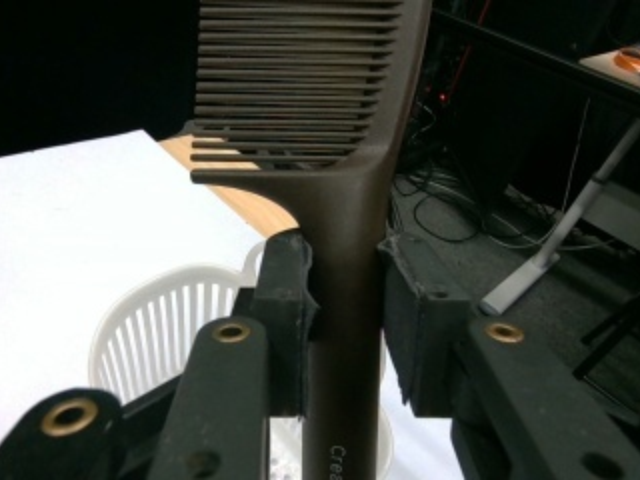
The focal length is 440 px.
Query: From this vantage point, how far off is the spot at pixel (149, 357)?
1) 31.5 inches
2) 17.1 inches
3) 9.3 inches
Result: 3)
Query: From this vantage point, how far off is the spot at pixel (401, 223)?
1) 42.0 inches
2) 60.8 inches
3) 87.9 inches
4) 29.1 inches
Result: 2)
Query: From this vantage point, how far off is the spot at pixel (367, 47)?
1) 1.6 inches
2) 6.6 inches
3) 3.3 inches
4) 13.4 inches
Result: 3)
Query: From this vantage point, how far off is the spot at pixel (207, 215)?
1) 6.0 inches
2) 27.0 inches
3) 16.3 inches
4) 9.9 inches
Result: 3)
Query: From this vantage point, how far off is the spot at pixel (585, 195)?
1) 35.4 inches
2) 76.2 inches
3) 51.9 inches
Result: 3)
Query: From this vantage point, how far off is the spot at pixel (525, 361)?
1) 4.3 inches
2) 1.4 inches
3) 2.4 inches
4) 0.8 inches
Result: 3)
